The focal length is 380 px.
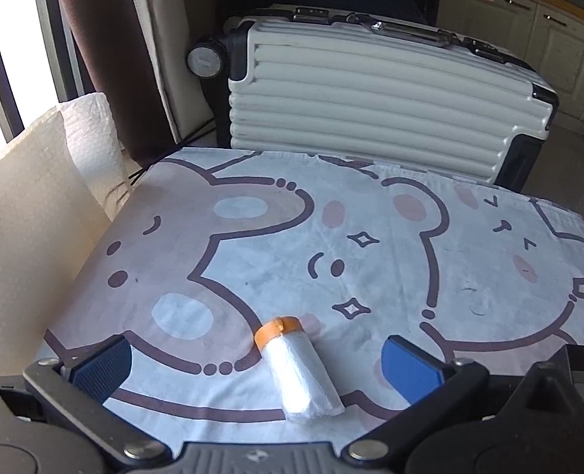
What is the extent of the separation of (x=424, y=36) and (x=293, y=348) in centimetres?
45.0

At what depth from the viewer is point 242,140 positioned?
0.555 metres

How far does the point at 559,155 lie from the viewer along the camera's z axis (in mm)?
1050

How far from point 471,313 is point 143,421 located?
13.40 inches

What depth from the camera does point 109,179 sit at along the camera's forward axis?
49.4cm

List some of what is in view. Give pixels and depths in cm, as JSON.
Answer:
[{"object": "bear-print tablecloth", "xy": [358, 246], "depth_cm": 43.0}, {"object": "white ribbed suitcase", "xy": [378, 103], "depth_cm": 48.5}, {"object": "orange cap", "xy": [279, 330], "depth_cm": 30.1}]

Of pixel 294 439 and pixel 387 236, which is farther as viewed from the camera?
pixel 387 236

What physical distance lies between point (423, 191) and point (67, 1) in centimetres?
52.6

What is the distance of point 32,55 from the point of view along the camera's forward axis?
39.6 cm

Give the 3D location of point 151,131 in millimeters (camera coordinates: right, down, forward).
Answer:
(-209, -161, 534)

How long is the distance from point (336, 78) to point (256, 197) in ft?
0.622

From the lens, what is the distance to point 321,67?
1.508ft

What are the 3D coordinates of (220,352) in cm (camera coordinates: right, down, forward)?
(-6.4, 10.5, 32.9)

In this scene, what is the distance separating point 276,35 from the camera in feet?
1.433

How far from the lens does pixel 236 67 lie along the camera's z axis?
1.545 feet

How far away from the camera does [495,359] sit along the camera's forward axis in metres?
0.332

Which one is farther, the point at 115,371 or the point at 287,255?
the point at 287,255

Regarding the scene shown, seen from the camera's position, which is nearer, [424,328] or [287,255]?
[424,328]
